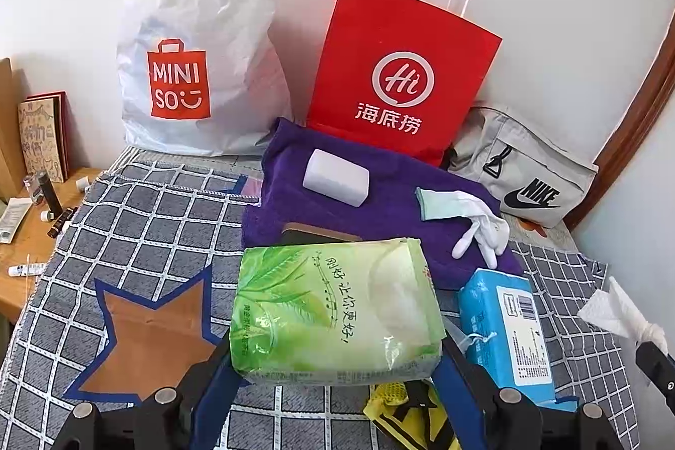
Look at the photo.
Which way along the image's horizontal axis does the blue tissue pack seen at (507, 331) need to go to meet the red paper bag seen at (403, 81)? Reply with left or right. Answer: Left
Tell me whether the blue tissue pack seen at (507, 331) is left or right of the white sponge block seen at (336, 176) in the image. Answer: Right
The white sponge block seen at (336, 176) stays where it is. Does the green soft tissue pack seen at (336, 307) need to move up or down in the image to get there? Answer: Up
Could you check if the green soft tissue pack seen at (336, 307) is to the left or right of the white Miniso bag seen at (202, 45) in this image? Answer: Right
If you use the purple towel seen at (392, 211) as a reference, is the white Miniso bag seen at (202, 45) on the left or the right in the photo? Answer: Left
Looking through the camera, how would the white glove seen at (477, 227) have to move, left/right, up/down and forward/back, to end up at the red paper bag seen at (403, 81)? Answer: Left: 105 millimeters, up: 198 millimeters and back: 30 millimeters
